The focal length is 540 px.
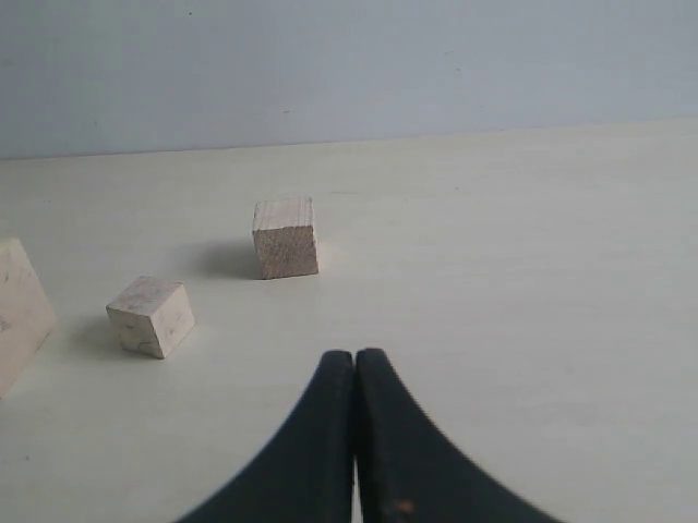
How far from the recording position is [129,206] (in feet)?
1.937

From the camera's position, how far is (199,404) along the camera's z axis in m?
0.349

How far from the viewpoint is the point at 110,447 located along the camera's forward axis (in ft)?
1.075

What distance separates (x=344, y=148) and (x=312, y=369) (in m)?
0.368

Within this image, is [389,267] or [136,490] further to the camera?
[389,267]

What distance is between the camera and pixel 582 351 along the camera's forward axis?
36.1cm

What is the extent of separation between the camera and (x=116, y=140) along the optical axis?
71.5cm

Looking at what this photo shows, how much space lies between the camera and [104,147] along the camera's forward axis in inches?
28.42

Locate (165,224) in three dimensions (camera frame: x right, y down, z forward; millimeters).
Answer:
(-186, -17, 551)

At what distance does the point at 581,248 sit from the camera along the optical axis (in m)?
0.456

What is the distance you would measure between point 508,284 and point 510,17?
342 mm

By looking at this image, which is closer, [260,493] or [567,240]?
[260,493]

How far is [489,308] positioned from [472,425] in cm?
10.7

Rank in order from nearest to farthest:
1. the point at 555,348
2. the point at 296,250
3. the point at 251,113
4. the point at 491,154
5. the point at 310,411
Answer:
the point at 310,411
the point at 555,348
the point at 296,250
the point at 491,154
the point at 251,113

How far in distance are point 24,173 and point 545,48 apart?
654mm

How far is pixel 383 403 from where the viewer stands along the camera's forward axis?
91 mm

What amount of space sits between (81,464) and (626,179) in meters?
0.532

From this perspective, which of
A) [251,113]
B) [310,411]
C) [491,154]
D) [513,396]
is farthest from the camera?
[251,113]

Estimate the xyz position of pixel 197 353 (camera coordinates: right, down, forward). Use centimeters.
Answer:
(-10.8, 8.1, 38.9)

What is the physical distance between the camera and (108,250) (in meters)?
0.518

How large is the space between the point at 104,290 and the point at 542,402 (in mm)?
358

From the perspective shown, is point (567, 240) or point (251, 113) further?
point (251, 113)

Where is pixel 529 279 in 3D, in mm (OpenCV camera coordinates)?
(145, 30, 428)
